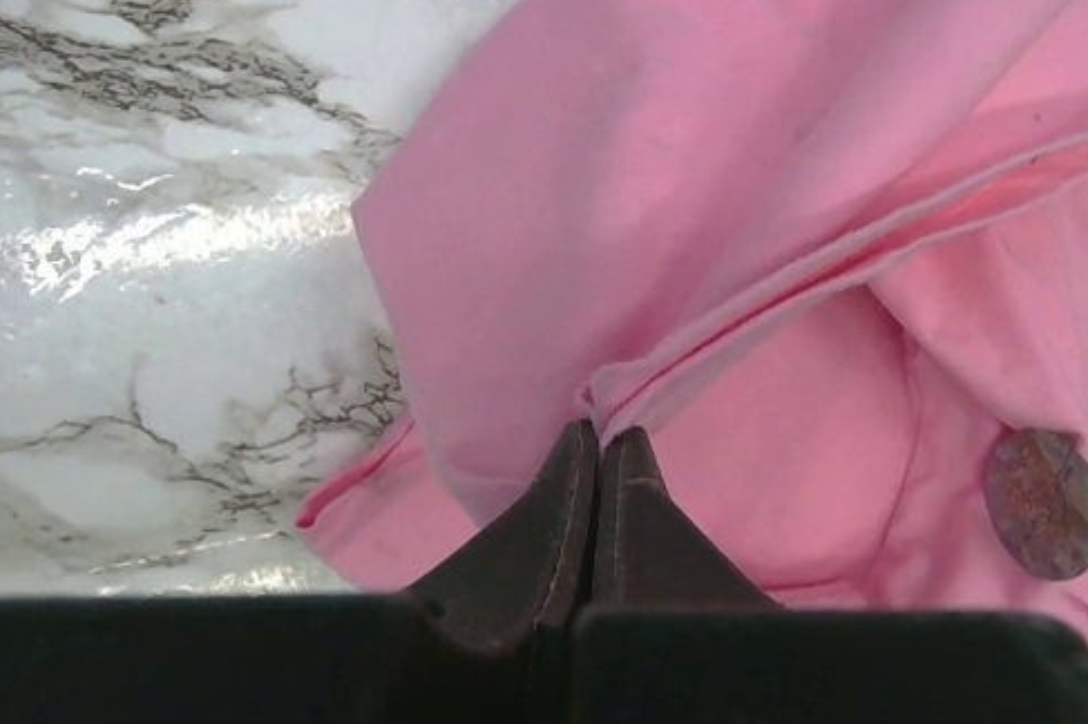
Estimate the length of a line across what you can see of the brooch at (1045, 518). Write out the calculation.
Real span ≈ 4.3 cm
Endpoints: (1034, 428), (1053, 581)
Span in the image = √((1053 - 1034)² + (581 - 428)²) = 154 px
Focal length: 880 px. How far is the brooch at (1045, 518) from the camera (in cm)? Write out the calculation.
Depth = focal length × real span / span in the image = 880 × 4.3 / 154 = 24.6 cm
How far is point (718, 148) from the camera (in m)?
0.25
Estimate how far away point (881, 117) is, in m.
0.22
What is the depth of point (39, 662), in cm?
3.2
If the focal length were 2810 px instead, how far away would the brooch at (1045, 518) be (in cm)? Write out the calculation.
Depth = focal length × real span / span in the image = 2810 × 4.3 / 154 = 78.5 cm
